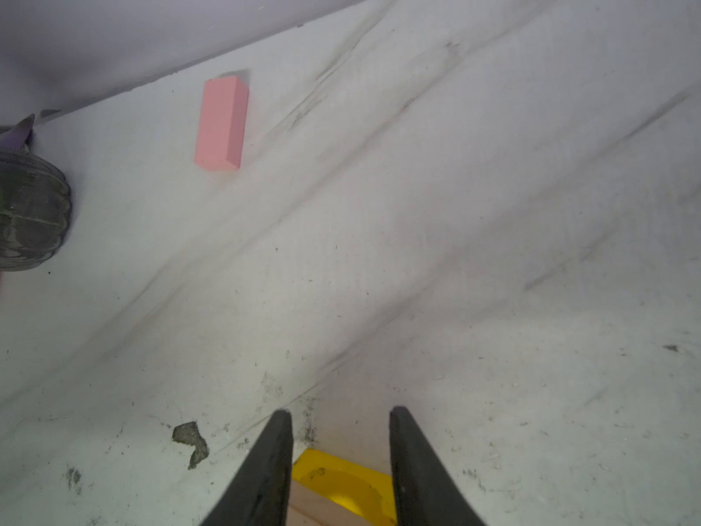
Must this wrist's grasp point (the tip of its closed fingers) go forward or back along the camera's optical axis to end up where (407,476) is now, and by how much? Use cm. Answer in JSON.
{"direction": "back", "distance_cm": 2.2}

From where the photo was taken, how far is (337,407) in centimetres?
17.4

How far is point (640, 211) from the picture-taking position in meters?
0.14

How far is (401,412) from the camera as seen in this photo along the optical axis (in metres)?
0.09

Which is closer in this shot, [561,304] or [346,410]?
[561,304]

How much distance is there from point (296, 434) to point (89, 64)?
35.4cm

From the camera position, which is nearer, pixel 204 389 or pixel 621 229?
pixel 621 229

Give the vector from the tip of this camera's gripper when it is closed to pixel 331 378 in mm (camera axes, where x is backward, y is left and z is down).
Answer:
(-81, 6, 16)

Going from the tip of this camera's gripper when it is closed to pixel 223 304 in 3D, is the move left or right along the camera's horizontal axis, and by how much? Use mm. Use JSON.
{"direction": "left", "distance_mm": 84}

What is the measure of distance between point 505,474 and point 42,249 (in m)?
0.38

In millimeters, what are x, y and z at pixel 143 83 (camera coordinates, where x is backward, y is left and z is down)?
(-259, 191, -155)

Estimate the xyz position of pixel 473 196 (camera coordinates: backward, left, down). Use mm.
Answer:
(-165, -67, -35)

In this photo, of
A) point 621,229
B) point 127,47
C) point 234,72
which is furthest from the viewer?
point 127,47

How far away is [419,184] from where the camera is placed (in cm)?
17.4

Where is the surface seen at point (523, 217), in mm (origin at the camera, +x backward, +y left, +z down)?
(-157, -89, -22)

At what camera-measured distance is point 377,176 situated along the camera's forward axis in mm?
182

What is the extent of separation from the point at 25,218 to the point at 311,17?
280mm

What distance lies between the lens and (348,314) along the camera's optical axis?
178 mm

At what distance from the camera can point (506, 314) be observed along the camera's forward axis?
0.15m

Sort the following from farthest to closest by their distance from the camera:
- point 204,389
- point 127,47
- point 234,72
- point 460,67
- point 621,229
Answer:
point 127,47, point 234,72, point 204,389, point 460,67, point 621,229

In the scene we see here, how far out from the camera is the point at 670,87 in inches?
5.71

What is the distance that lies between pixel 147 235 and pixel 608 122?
30.6cm

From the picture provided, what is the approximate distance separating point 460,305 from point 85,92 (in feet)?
1.31

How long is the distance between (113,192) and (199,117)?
0.338 ft

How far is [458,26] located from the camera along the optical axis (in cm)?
17.7

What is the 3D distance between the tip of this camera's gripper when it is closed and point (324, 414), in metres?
0.09

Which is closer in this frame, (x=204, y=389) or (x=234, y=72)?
(x=204, y=389)
